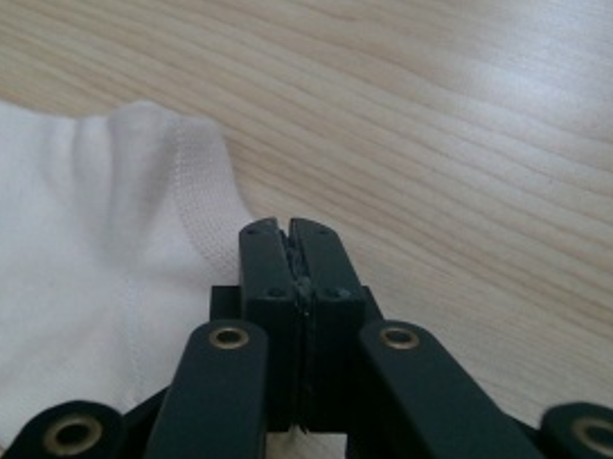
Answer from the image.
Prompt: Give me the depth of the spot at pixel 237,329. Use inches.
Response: I'd say 2.7 inches.

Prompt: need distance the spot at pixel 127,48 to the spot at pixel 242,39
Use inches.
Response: Roughly 1.6 inches.

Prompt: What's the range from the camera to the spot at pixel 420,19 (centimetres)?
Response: It's 18.6 centimetres away.

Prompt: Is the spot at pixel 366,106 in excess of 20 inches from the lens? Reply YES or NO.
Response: NO

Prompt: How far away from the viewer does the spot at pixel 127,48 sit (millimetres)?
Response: That's 162 millimetres.

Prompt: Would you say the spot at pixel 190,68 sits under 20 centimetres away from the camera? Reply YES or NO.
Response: YES

